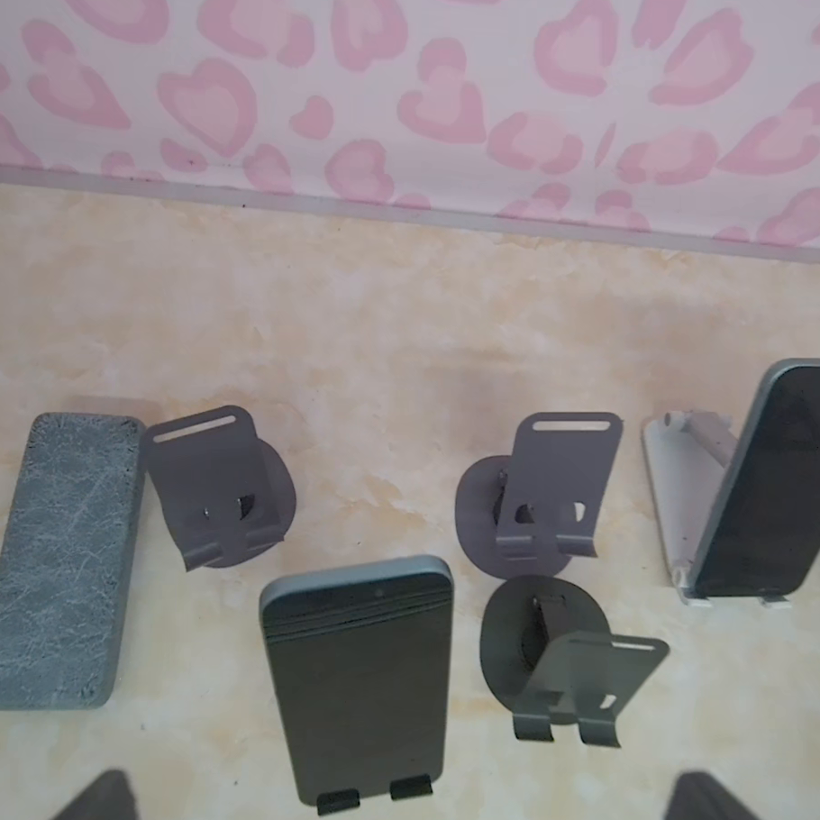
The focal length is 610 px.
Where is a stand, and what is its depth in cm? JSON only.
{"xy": [562, 674], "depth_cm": 30.1}
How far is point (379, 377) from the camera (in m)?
0.441
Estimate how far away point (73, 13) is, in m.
0.408
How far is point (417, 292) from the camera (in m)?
0.474
